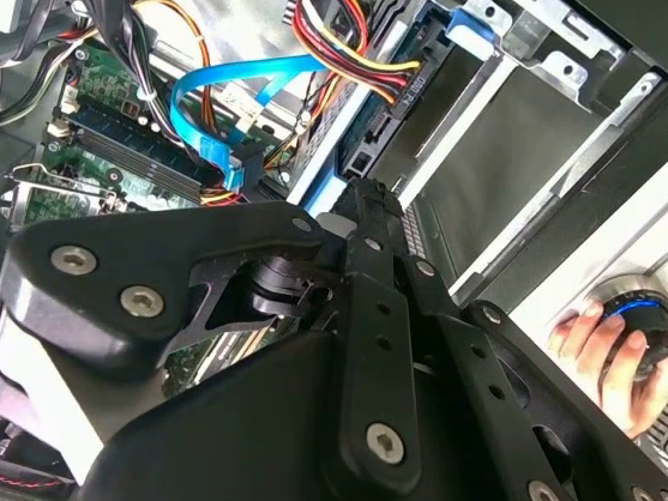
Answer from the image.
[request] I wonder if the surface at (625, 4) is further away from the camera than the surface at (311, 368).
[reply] Yes
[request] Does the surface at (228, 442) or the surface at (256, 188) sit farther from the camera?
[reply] The surface at (256, 188)
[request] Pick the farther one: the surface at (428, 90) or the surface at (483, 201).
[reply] The surface at (483, 201)
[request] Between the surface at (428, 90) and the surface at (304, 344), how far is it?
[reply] Roughly 125 millimeters
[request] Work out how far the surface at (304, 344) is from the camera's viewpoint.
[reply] Roughly 84 millimeters
